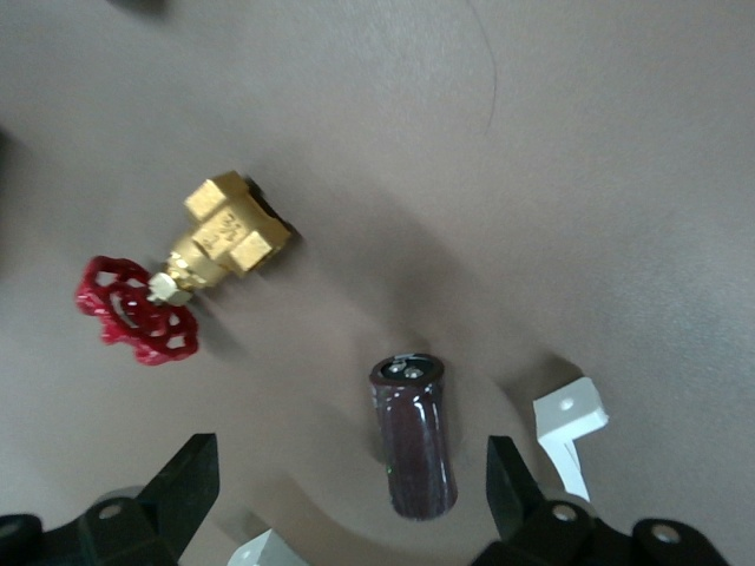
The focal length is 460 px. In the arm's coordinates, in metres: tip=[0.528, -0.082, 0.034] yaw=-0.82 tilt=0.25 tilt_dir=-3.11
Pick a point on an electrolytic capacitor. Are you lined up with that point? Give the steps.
Electrolytic capacitor: at (413, 438)
Where the gripper would land: (374, 400)
Offset right in the image ≈ 0.021 m
Offset up in the image ≈ 0.000 m
Image right, in the arm's axes = (cos(yaw), sin(yaw)) = (cos(-0.82), sin(-0.82)) = (0.682, -0.731)
Image up, in the arm's axes = (-sin(yaw), cos(yaw)) = (0.731, 0.682)
Move = offset right · image right + offset up · image up = 0.021 · (0.682, -0.731) + 0.000 · (0.731, 0.682) = (0.014, -0.015) m
Goal = tip + move = (0.528, -0.082) + (0.014, -0.015) = (0.542, -0.097) m
Length of the move = √(0.014² + (-0.015)²) = 0.021 m
Lined up (within 0.02 m)? 0.021 ≥ 0.02, so no
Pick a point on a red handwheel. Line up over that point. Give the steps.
Red handwheel: at (146, 318)
Where the gripper would land: (374, 400)
Offset right in the image ≈ -0.082 m
Offset up in the image ≈ 0.046 m
Image right, in the arm's axes = (cos(yaw), sin(yaw)) = (cos(-0.82), sin(-0.82)) = (0.682, -0.731)
Image up, in the arm's axes = (-sin(yaw), cos(yaw)) = (0.731, 0.682)
Move = offset right · image right + offset up · image up = -0.082 · (0.682, -0.731) + 0.046 · (0.731, 0.682) = (-0.022, 0.091) m
Goal = tip + move = (0.528, -0.082) + (-0.022, 0.091) = (0.506, 0.009) m
Length of the move = √((-0.022)² + 0.091²) = 0.094 m
Lined up already (within 0.02 m)? 0.094 ≥ 0.02, so no
